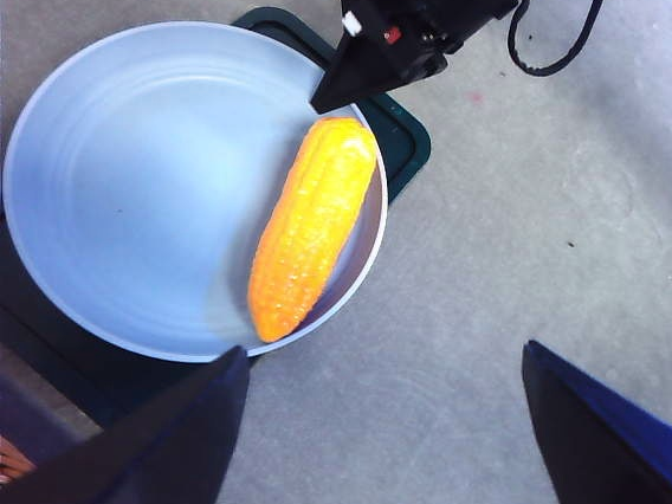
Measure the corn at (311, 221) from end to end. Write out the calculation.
Actual size ≈ 13.3 cm
Edges: (261, 338), (355, 120)
Size in pixels = √((355 - 261)² + (338 - 120)²) = 237 px
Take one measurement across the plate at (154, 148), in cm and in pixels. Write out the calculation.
Actual size ≈ 20.3 cm
Edges: (91, 45), (289, 342)
Size in pixels = √((289 - 91)² + (342 - 45)²) = 357 px
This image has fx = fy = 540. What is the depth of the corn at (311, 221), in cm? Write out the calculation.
Distance from the camera = focal length × actual size / size in pixels = 540 × 13.3 / 237 = 30.3 cm
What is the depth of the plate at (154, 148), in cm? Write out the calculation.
Distance from the camera = focal length × actual size / size in pixels = 540 × 20.3 / 357 = 30.7 cm
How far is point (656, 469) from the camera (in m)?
0.07
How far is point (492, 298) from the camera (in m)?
0.36
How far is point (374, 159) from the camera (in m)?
0.32
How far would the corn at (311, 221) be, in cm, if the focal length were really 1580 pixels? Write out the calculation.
Distance from the camera = focal length × actual size / size in pixels = 1580 × 13.3 / 237 = 88.7 cm
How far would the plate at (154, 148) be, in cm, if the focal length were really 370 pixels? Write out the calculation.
Distance from the camera = focal length × actual size / size in pixels = 370 × 20.3 / 357 = 21.0 cm
